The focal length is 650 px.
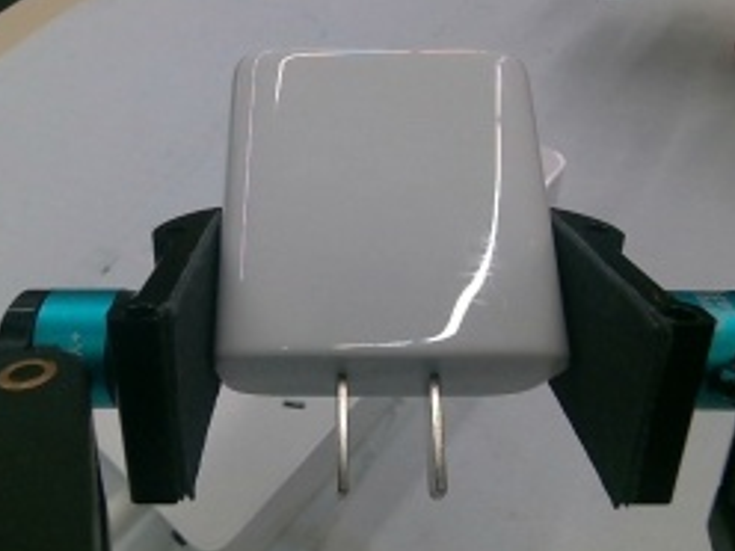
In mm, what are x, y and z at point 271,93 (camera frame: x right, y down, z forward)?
(-16, -30, 105)

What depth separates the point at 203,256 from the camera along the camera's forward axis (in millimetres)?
90

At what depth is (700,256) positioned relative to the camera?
28.8 cm

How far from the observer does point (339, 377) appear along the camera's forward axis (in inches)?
3.71

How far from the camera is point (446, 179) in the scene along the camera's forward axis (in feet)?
0.33

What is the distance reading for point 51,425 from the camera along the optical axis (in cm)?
6.0

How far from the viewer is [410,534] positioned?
221mm

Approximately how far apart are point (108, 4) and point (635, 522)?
46.3 centimetres

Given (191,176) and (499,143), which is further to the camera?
(191,176)

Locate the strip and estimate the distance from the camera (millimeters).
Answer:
(280, 525), 217 millimeters

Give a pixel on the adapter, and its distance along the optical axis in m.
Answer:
[392,229], 0.097 m

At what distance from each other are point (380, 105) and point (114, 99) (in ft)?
1.08

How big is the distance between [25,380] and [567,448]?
0.21m

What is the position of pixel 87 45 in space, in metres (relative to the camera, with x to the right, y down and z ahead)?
(-0.193, -0.158, 0.423)

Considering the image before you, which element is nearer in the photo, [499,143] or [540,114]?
[499,143]

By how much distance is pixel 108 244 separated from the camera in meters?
0.31

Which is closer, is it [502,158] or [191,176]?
[502,158]

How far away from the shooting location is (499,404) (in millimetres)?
249

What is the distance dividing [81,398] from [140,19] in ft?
1.46
